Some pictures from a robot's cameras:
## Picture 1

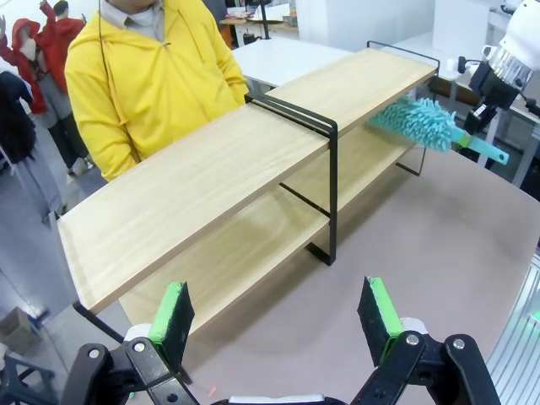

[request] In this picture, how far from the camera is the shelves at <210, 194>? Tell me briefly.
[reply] Maybe 0.396 m.
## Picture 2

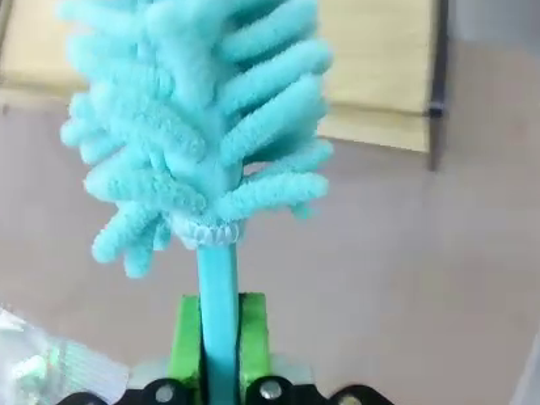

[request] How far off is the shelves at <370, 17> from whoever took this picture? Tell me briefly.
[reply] Estimated at 0.290 m.
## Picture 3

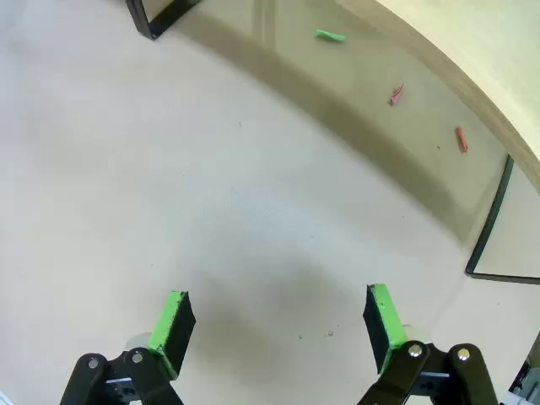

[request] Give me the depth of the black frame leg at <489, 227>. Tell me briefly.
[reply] Somewhere near 0.278 m.
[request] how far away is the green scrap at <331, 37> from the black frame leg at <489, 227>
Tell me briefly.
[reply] Looks like 0.268 m.
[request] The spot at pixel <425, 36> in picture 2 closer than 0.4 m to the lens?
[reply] yes
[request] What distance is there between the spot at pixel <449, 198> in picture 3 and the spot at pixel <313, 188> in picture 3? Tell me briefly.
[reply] roughly 0.146 m
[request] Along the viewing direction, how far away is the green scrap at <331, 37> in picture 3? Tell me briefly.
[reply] Estimated at 0.276 m.
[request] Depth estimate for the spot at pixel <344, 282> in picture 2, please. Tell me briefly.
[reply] Somewhere near 0.641 m.
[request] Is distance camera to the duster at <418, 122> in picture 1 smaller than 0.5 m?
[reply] no
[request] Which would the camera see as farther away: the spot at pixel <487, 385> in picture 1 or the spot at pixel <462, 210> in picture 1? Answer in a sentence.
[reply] The farther one is the spot at pixel <462, 210> in picture 1.
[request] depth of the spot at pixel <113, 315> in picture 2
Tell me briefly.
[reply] 0.764 m, roughly.
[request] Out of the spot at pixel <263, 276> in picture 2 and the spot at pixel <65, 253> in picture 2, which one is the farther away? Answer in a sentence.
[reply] That would be the spot at pixel <65, 253> in picture 2.
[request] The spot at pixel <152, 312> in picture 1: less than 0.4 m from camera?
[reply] no
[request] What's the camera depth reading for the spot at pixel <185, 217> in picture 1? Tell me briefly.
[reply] About 0.375 m from the camera.
